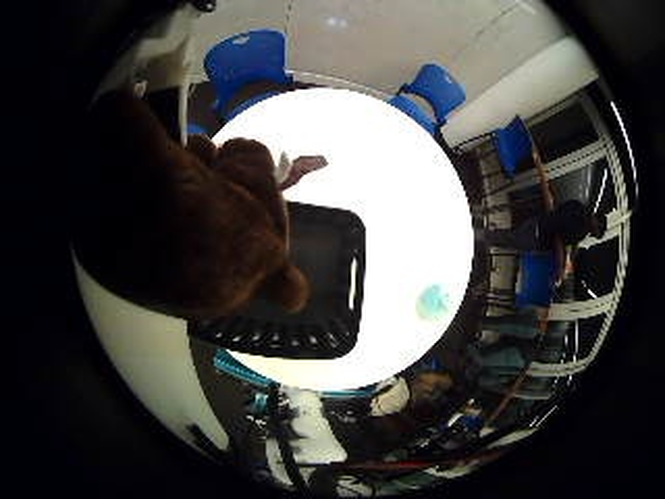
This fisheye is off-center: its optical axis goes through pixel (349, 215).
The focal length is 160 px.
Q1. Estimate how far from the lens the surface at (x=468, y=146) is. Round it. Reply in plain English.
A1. The depth is 1.6 m.

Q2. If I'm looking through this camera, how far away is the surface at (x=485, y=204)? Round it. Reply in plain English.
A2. Approximately 2.0 m.

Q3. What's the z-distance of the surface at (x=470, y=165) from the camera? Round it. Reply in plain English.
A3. It's about 2.1 m away.

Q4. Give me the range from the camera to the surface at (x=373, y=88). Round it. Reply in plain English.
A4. The depth is 1.5 m.

